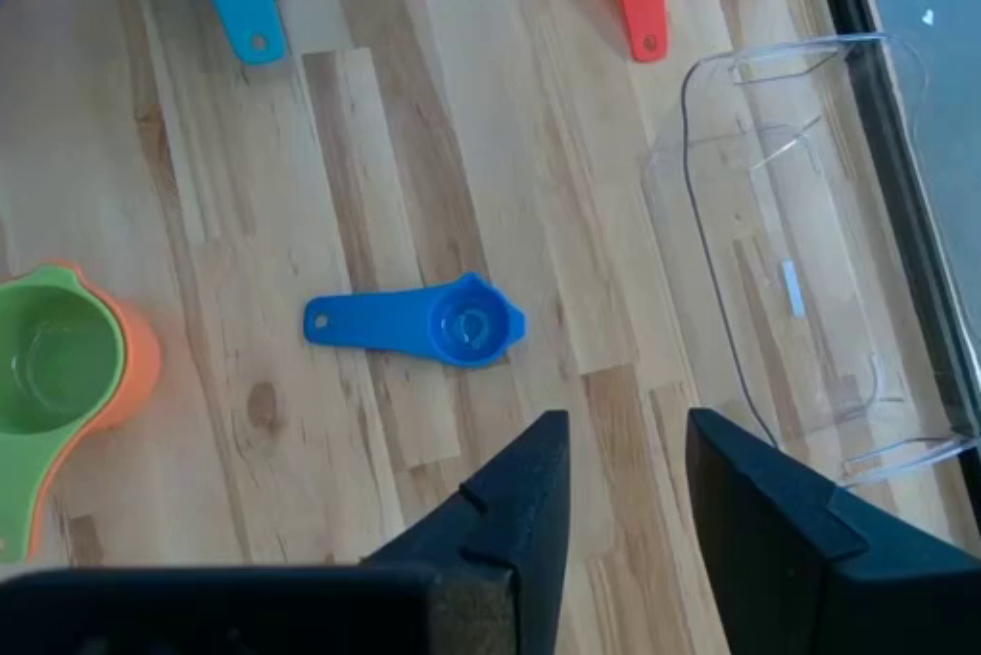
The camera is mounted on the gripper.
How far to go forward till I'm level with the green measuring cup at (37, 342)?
222 millimeters
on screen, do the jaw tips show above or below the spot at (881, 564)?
above
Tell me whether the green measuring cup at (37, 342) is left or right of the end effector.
left
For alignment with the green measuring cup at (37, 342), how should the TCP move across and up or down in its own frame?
312 millimeters to the left, then 73 millimeters down
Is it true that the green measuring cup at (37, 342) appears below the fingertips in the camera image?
no
